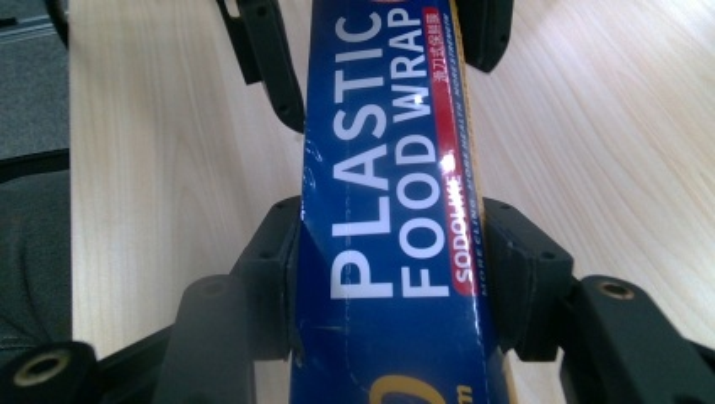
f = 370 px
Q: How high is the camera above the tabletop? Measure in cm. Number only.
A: 22.0
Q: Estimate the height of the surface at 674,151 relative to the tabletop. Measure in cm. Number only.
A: 0.0
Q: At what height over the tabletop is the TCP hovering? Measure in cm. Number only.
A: 11.5
